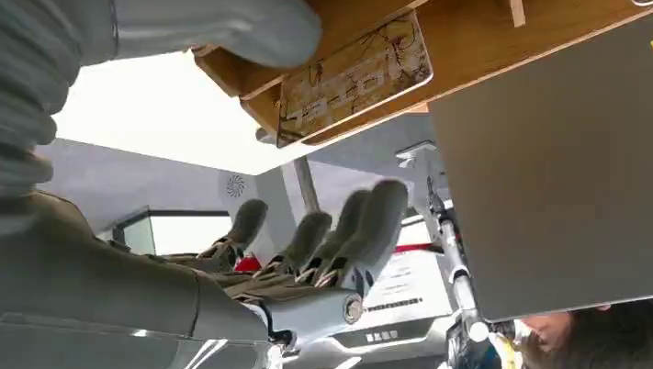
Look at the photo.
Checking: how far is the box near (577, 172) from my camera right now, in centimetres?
24.9 cm
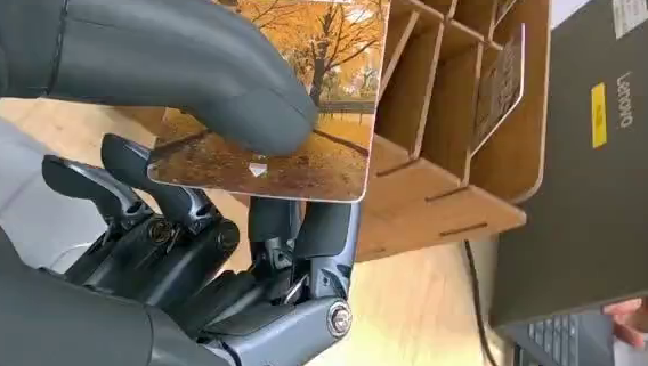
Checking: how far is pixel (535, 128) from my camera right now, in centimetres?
24.9 cm
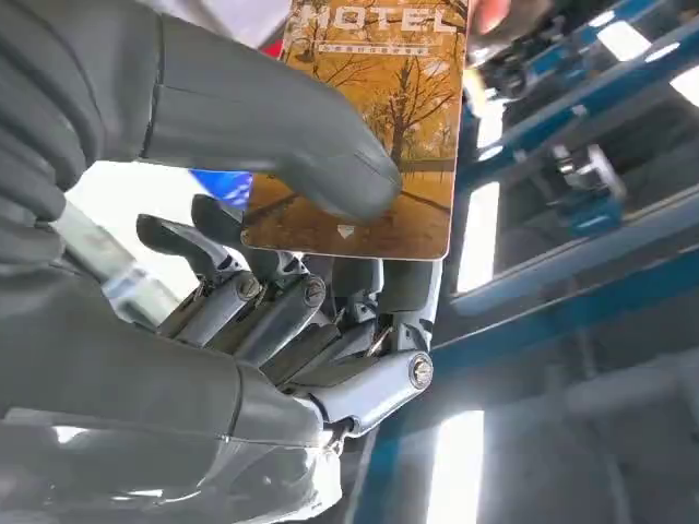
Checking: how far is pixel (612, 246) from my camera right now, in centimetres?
230.9 cm
